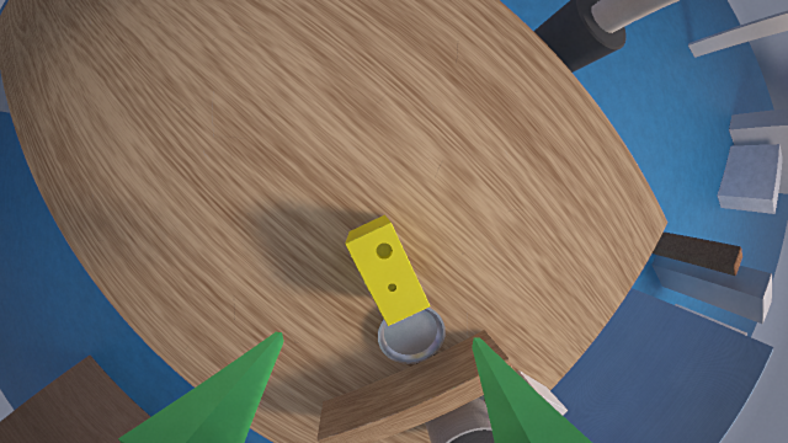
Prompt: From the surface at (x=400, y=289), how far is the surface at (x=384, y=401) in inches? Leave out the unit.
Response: 5.0

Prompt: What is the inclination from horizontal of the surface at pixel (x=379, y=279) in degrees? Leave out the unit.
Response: 0

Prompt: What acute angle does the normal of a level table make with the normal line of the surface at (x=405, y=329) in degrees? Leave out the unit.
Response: 0

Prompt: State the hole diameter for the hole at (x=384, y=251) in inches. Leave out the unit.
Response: 0.5

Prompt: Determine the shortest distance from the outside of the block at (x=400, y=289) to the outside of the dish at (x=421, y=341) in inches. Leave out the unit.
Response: 0.5

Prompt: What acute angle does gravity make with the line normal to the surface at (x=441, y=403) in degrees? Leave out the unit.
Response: 1

